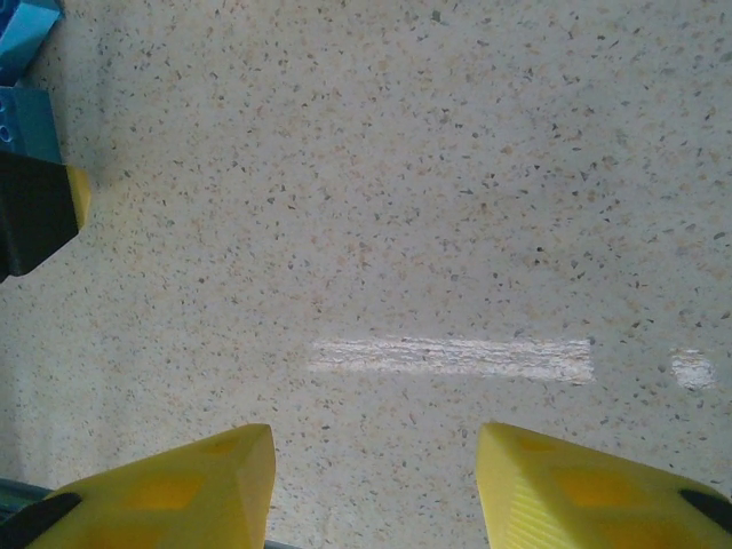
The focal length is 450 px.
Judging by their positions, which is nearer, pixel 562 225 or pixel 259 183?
pixel 562 225

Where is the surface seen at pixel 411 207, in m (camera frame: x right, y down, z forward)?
(0.019, -0.032, 0.198)

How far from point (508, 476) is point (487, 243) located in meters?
0.129

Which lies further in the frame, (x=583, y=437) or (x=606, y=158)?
(x=583, y=437)

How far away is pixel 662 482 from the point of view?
64 mm

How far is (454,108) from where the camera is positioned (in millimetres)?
179

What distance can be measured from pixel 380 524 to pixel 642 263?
20.2cm

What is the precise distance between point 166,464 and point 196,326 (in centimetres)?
21.2

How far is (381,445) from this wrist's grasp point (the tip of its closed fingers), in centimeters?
16.2

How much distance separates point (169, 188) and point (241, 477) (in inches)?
8.38

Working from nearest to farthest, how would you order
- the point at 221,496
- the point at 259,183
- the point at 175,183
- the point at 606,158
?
the point at 221,496 < the point at 606,158 < the point at 259,183 < the point at 175,183

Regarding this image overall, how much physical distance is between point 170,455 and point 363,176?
5.97 inches

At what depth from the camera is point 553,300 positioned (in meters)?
0.186

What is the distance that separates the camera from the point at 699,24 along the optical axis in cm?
14.3

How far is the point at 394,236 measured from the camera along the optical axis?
0.673 ft

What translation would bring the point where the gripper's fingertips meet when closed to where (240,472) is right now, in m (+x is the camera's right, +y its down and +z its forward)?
(-0.022, -0.003, -0.021)

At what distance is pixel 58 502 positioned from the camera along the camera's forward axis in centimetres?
6.1

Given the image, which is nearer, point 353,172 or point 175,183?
point 353,172

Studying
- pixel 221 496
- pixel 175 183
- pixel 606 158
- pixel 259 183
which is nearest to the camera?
pixel 221 496

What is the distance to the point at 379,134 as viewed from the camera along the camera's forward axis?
0.636 ft

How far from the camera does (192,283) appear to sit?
0.262 metres

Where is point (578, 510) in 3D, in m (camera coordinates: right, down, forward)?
(0.028, 0.030, 0.058)

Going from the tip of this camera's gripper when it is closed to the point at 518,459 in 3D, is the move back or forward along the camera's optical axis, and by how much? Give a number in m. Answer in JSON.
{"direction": "back", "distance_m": 0.021}

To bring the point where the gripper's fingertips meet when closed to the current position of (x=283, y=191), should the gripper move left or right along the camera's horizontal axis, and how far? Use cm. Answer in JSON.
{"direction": "left", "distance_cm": 4.3}

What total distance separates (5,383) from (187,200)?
11.21 inches

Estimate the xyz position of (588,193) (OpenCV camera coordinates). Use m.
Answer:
(0.084, -0.033, 0.170)

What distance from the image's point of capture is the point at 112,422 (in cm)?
33.7
